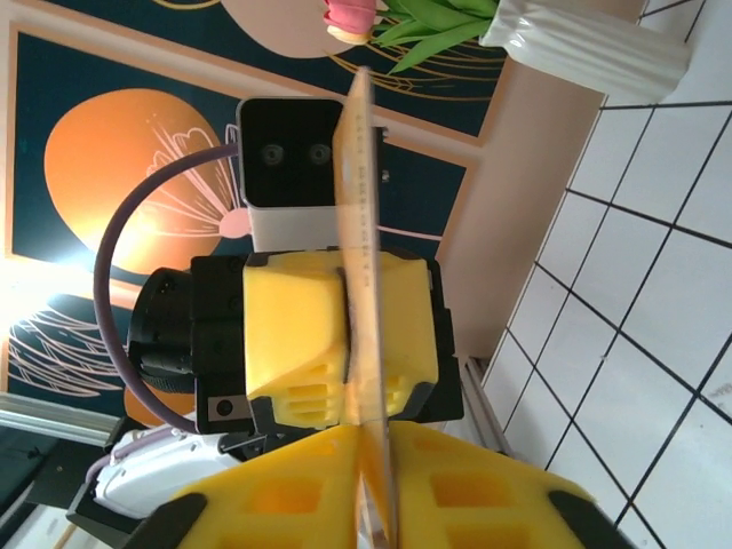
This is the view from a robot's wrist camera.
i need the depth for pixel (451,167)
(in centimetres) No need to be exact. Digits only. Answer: 62
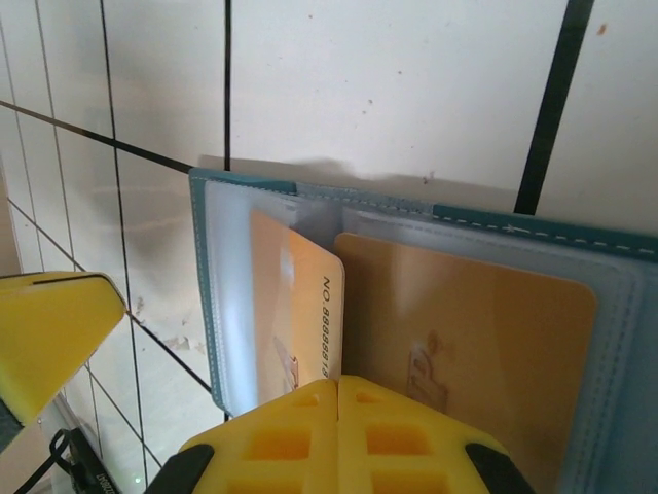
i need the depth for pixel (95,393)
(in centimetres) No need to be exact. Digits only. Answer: 34
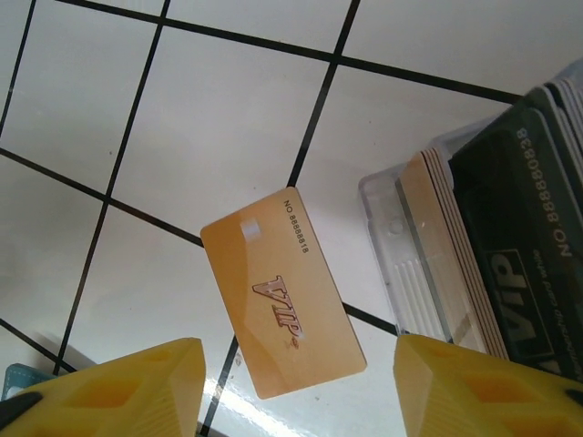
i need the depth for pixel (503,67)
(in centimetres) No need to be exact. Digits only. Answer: 14
